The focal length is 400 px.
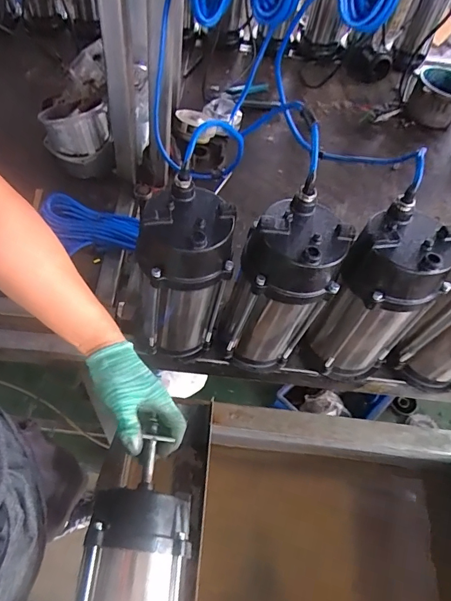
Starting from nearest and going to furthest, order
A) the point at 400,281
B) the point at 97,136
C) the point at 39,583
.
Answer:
1. the point at 400,281
2. the point at 97,136
3. the point at 39,583

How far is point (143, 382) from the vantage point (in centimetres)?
47.8

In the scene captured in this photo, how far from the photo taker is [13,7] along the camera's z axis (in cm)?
112.1

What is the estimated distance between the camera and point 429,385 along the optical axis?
68.3 cm

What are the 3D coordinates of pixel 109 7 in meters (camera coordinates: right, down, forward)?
(-0.167, -0.405, 0.611)

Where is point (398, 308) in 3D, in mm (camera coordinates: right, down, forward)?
(212, 14, 533)

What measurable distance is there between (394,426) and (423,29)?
1080mm

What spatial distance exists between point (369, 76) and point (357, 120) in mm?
215

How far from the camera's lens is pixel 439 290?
1.789 ft

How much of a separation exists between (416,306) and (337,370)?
0.18 metres

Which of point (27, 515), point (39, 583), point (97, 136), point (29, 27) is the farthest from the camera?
point (29, 27)

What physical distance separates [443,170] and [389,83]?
29.9 cm

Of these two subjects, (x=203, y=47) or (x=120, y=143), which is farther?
(x=203, y=47)

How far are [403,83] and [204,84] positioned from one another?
0.51 m

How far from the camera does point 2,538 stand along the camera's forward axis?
334mm

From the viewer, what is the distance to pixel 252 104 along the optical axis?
109.1 centimetres

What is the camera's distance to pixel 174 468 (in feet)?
1.88

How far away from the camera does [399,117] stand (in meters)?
1.12

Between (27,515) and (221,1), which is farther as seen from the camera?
(221,1)

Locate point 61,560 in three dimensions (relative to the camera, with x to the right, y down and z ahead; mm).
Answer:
(-466, 739, 1022)

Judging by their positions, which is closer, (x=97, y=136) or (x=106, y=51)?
(x=106, y=51)

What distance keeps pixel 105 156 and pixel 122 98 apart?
158 mm

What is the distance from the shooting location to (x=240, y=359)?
0.66 m
